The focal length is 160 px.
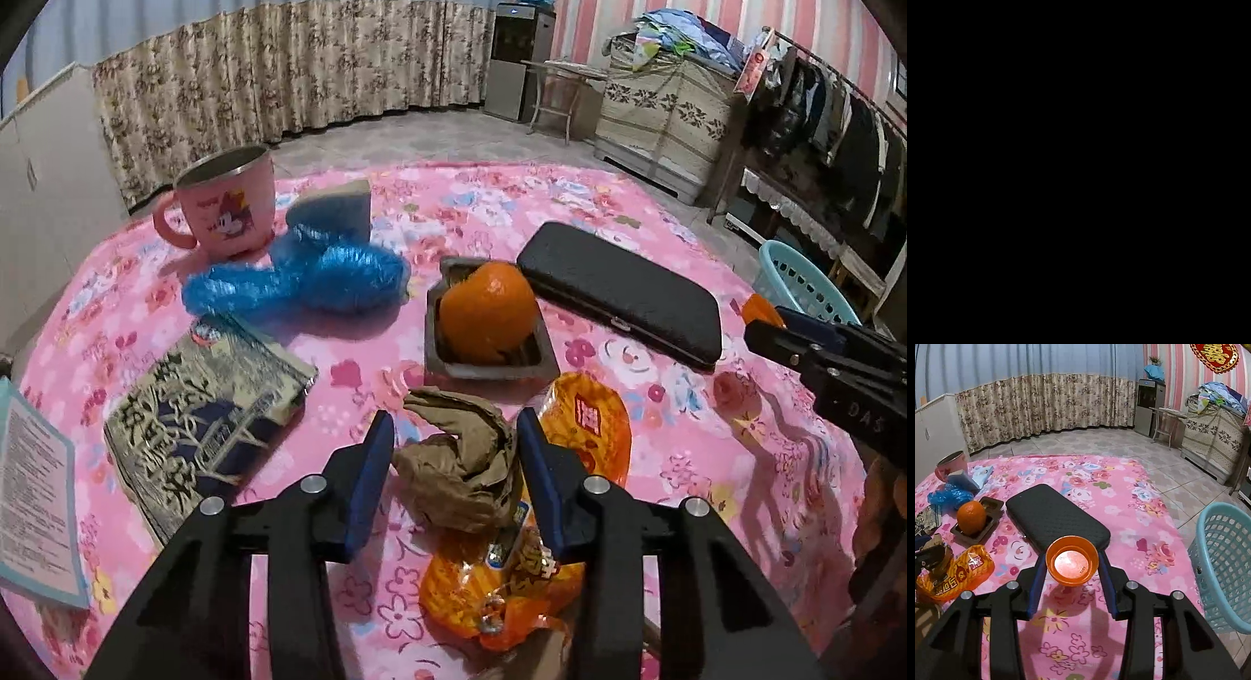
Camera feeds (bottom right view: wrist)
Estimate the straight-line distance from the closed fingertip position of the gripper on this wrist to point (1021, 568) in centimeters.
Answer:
7.1

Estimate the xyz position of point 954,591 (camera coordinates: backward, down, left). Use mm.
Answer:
(-123, 94, 149)

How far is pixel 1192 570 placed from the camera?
0.157 meters

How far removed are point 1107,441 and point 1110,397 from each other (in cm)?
101.1

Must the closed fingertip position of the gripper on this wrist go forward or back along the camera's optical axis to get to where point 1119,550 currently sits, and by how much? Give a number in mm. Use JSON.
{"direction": "forward", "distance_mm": 51}

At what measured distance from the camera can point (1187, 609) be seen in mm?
51

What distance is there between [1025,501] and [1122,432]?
8.489ft

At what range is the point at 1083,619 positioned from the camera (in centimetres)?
12.1

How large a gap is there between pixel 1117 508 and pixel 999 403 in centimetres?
221.3

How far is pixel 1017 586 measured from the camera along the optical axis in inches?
2.69

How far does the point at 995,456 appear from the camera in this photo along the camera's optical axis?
1.598 metres

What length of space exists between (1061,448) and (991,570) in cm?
174.8

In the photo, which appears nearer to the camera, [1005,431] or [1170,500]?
[1170,500]

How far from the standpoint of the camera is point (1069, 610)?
0.127m

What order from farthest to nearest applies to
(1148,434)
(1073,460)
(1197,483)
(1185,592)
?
1. (1148,434)
2. (1197,483)
3. (1073,460)
4. (1185,592)

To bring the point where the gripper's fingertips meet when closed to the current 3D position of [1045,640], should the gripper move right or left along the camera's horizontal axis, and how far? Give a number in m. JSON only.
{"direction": "left", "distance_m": 0.022}

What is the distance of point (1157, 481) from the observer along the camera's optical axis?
48.28 inches

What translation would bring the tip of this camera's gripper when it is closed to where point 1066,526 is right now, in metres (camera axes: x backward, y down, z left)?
(-0.063, -0.021, 0.012)

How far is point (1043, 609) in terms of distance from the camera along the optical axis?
0.127m

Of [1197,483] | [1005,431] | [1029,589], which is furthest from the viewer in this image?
[1005,431]

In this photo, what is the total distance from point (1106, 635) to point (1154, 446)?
2320 millimetres

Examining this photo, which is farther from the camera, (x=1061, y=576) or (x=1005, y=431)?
(x=1005, y=431)

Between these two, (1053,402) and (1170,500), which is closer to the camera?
(1170,500)

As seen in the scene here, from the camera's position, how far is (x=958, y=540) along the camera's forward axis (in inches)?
7.05

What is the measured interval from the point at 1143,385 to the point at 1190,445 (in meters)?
1.336

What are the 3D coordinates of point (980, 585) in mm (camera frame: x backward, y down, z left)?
(-138, 83, 114)

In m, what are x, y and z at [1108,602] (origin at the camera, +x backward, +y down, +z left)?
(-0.072, 0.047, -0.014)
